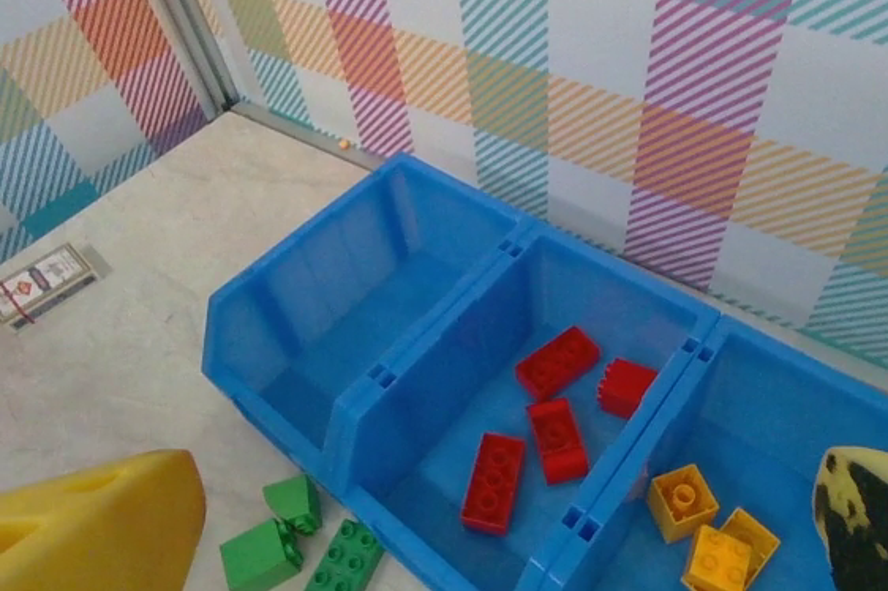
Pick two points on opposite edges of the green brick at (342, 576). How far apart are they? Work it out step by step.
Actual size ≈ 3.5 cm
Edges: (319, 563), (364, 589)
Size in the image = √((364 - 319)² + (589 - 563)²) = 52 px
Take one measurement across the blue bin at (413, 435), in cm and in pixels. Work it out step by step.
Actual size ≈ 24.4 cm
Edges: (401, 558), (600, 252)
Size in the image = √((600 - 401)² + (558 - 252)²) = 365 px
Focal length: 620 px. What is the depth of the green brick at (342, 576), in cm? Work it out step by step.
Distance = focal length · actual size / size in the image = 620 · 3.5 / 52 = 41.7 cm
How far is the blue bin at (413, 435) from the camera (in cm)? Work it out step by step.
Distance = focal length · actual size / size in the image = 620 · 24.4 / 365 = 41.4 cm
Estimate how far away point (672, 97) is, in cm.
47.3
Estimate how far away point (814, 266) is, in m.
0.498
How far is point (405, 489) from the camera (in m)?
0.461
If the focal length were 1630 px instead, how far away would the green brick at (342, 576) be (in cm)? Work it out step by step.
Distance = focal length · actual size / size in the image = 1630 · 3.5 / 52 = 109.7 cm
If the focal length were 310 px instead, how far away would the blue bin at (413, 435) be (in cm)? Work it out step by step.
Distance = focal length · actual size / size in the image = 310 · 24.4 / 365 = 20.7 cm
